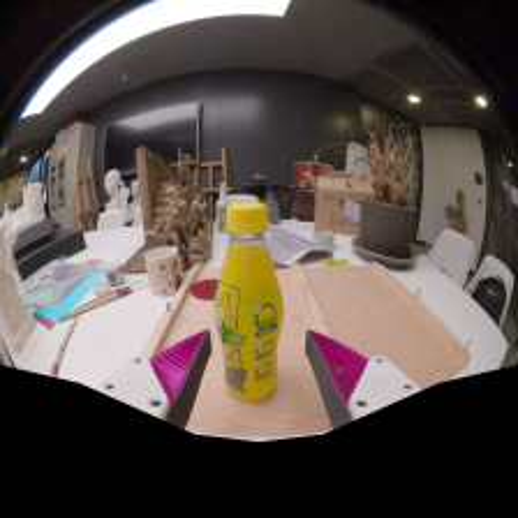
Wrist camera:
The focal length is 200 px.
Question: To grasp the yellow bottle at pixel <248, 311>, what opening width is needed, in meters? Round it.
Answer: The yellow bottle at pixel <248, 311>: about 0.05 meters.

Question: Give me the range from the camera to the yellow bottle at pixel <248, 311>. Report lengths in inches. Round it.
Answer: Depth: 6 inches.

